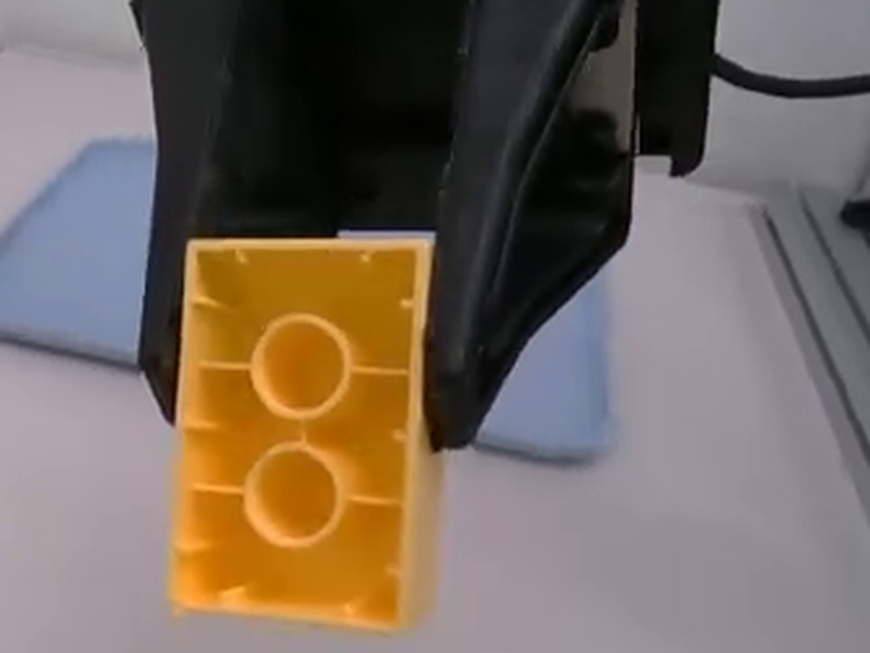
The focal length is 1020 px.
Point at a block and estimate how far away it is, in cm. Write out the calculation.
Pixel: (304, 459)
Edge pixels: (302, 618), (318, 240)
Apparent size = sqrt((318 - 302)**2 + (618 - 240)**2) = 378 px
True size ~ 4.6 cm
Depth = focal length * true size / apparent size = 1020 * 4.6 / 378 = 12.4 cm
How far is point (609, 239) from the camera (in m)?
0.166
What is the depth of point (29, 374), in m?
0.545
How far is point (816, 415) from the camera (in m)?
0.629
